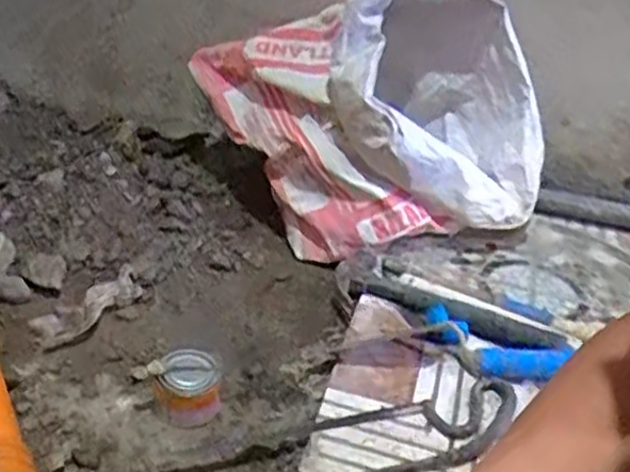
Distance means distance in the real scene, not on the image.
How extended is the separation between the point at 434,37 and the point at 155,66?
47.6cm

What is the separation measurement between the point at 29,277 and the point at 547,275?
68.6 cm

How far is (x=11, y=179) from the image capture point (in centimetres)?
105.3

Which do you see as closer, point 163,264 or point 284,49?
point 163,264

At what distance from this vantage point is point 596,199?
1.13 m

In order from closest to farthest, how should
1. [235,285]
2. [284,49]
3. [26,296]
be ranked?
[26,296] → [235,285] → [284,49]

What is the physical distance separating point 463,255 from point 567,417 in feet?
2.05

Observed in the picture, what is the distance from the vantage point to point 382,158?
990mm

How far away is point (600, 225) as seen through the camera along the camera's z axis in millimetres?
1139

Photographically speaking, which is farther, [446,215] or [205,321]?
[446,215]

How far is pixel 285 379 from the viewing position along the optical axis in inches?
32.94

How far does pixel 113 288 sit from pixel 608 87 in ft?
2.45

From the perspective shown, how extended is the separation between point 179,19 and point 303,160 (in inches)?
14.66

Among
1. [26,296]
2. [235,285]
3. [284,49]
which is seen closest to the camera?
[26,296]

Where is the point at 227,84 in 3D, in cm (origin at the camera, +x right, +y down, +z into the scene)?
(-13.2, -22.8, 111.1)

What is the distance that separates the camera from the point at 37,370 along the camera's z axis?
0.81m

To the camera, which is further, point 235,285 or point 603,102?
point 603,102

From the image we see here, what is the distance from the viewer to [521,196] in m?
1.04

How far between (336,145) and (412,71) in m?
0.20

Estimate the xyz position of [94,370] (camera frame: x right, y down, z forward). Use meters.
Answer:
(-0.249, 0.152, 0.820)

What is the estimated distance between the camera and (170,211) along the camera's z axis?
107.2 cm

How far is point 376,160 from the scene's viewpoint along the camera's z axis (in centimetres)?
99.5

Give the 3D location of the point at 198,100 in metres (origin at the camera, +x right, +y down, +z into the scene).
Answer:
(-0.204, -0.237, 1.287)
